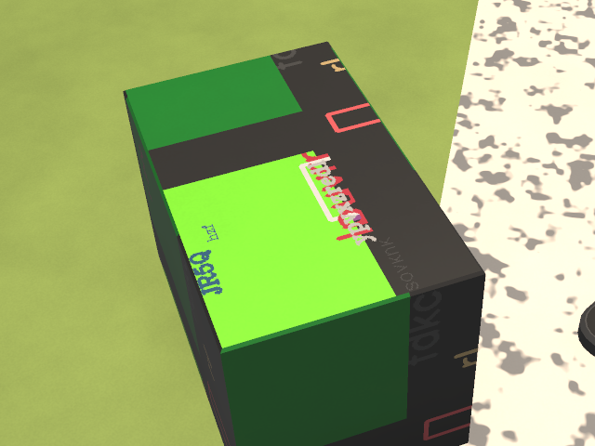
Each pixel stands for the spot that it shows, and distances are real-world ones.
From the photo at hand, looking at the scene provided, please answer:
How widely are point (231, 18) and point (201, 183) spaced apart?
22.6 cm

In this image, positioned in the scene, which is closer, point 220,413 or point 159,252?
point 220,413

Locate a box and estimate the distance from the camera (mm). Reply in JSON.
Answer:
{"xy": [307, 257], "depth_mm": 261}

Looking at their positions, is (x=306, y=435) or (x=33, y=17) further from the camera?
(x=33, y=17)

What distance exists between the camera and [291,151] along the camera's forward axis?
0.293 m

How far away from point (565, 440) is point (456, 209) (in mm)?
107

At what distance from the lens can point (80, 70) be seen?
46.6 cm

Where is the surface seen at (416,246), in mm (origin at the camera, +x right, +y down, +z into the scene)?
(31, 6, 261)

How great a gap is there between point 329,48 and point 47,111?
167mm

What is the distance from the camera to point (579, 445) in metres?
0.303

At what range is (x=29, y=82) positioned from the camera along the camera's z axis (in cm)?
46.1

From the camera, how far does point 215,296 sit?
0.252 metres

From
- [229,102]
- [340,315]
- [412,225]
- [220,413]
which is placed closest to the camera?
[340,315]

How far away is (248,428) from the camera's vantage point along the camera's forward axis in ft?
0.864

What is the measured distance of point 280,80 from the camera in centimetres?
31.9

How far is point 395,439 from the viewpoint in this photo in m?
0.290

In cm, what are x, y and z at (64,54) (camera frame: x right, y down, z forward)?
(-11.1, -8.0, 47.7)

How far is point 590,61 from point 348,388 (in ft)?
0.804
